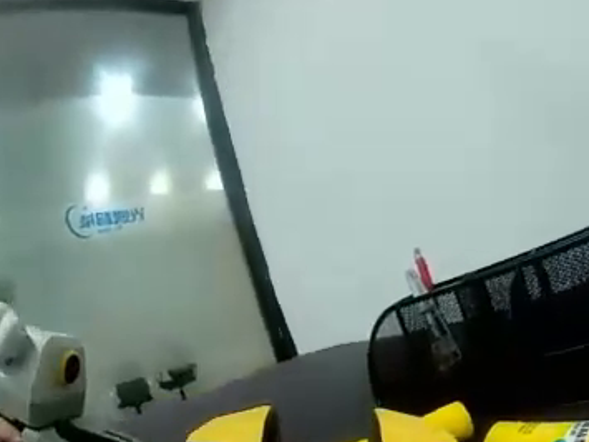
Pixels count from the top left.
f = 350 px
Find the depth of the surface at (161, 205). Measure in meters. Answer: 1.021 meters
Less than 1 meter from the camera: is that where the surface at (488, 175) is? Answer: Yes
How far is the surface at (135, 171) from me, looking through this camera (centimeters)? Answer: 101.1 centimeters
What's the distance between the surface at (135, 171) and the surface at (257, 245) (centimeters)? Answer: 45.5 centimeters
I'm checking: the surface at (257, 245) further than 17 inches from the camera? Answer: Yes
